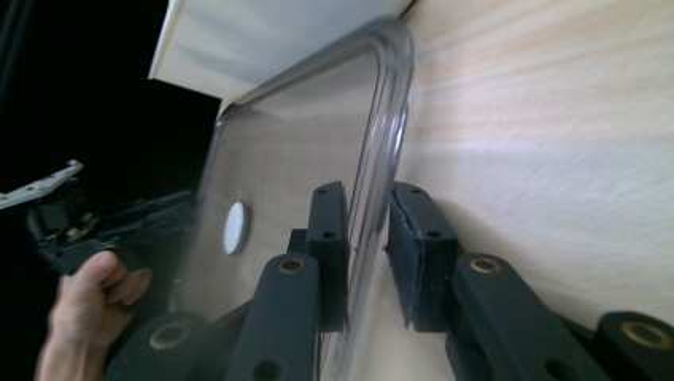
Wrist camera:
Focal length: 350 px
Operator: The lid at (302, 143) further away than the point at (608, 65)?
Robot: yep
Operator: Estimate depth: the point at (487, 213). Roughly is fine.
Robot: approximately 9 cm
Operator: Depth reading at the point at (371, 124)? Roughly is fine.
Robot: approximately 12 cm
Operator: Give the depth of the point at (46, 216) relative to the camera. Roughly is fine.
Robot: approximately 31 cm
